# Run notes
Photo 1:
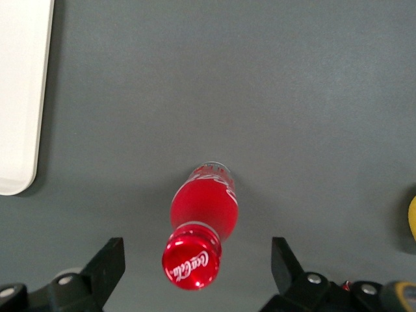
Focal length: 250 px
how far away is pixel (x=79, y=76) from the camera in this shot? 0.292 m.
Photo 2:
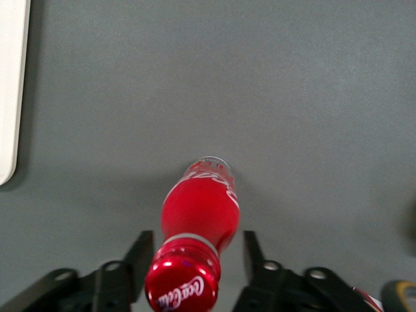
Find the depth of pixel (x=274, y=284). 0.090 m.
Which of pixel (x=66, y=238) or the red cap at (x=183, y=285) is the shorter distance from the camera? The red cap at (x=183, y=285).
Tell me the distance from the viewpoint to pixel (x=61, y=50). 0.260 m.
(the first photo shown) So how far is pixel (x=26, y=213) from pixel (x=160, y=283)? 0.189 m.
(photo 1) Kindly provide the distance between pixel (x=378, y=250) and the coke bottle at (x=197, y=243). 0.291 m.
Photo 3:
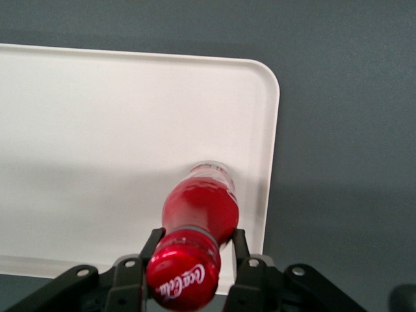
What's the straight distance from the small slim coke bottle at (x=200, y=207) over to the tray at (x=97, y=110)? 0.198 m.
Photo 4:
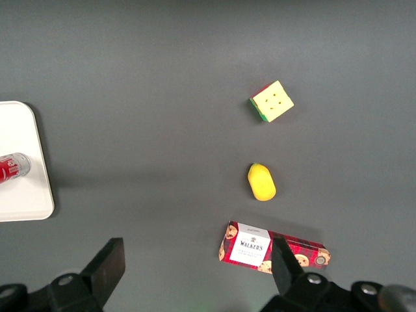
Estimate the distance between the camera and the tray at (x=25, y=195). 0.565 m.
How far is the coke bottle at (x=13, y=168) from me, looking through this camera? 0.507 m.
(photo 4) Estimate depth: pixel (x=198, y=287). 0.620 m.
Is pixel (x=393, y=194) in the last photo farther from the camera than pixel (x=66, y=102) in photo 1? Yes.
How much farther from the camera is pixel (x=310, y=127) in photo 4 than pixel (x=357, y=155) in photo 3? 0.252 m.
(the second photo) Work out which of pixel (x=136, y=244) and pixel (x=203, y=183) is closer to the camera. Pixel (x=136, y=244).
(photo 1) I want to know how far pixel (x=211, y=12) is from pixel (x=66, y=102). 0.197 m.
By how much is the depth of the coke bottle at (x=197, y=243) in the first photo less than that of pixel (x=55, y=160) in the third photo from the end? 0.161 m.
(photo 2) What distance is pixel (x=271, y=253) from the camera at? 0.282 m.
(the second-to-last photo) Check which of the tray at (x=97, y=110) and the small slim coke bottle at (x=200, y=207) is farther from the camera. The tray.
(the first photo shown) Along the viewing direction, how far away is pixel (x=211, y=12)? 0.281 m.
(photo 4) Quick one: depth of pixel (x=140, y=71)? 0.506 m.
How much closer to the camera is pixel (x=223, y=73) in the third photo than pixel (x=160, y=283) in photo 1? 0.046 m.
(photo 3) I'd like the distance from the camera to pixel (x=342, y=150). 0.278 m.
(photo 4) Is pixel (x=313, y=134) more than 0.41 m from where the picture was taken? Yes.
